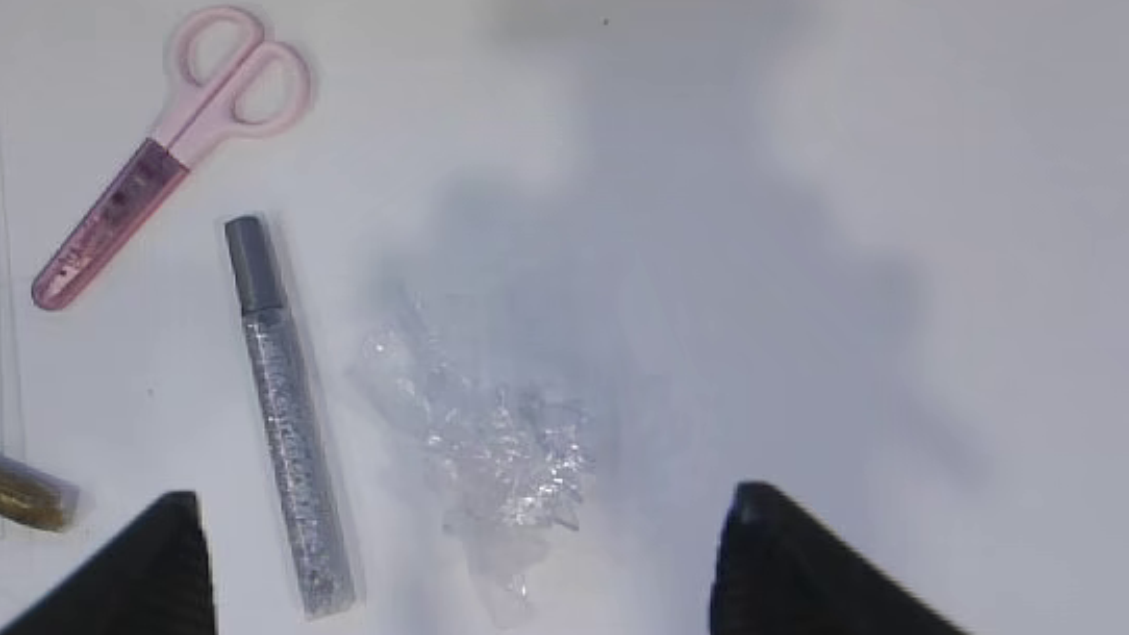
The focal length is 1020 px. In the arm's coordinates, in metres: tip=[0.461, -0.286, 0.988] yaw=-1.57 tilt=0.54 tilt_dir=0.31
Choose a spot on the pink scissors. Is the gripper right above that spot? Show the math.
Pink scissors: pixel (205, 111)
Where the gripper would land: (561, 435)
Gap right in the picture ≈ -0.120 m
Gap up in the picture ≈ 0.110 m
Picture right, in the arm's axes = (cos(yaw), sin(yaw)) = (cos(-1.57), sin(-1.57)) = (0.001, -1.000)
Picture up, in the arm's axes = (-sin(yaw), cos(yaw)) = (1.000, 0.001)
Move = gap right × picture right + gap up × picture up = -0.120 × (0.001, -1.000) + 0.110 × (1.000, 0.001) = (0.110, 0.120) m
Goal = tip + move = (0.461, -0.286) + (0.110, 0.120) = (0.571, -0.166) m
Distance to move = √(0.110² + 0.120²) = 0.163 m
Lined up (within 0.02 m)? 0.163 ≥ 0.02, so no
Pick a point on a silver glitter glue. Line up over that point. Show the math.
Silver glitter glue: pixel (325, 581)
Where the gripper would land: (561, 435)
Gap right in the picture ≈ -0.073 m
Gap up in the picture ≈ -0.044 m
Picture right, in the arm's axes = (cos(yaw), sin(yaw)) = (cos(-1.57), sin(-1.57)) = (0.001, -1.000)
Picture up, in the arm's axes = (-sin(yaw), cos(yaw)) = (1.000, 0.001)
Move = gap right × picture right + gap up × picture up = -0.073 × (0.001, -1.000) + (-0.044) × (1.000, 0.001) = (-0.044, 0.073) m
Goal = tip + move = (0.461, -0.286) + (-0.044, 0.073) = (0.417, -0.213) m
Distance to move = √((-0.044)² + 0.073²) = 0.085 m
Lined up to begin with (within 0.02 m)? 0.085 ≥ 0.02, so no
